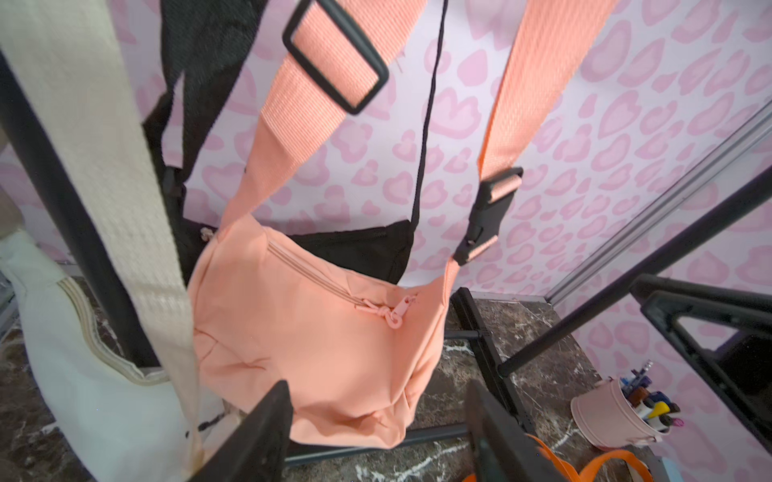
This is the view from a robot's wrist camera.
Relative to where the jaws point in the wrist view, the black strap @ (432, 89) is 9.4 centimeters up.
Aligning the TCP with the black strap @ (432, 89) requires a shift to the right.
The forward offset of the black strap @ (432, 89) from the gripper's fingertips along the approach axis is 36.2 centimeters.
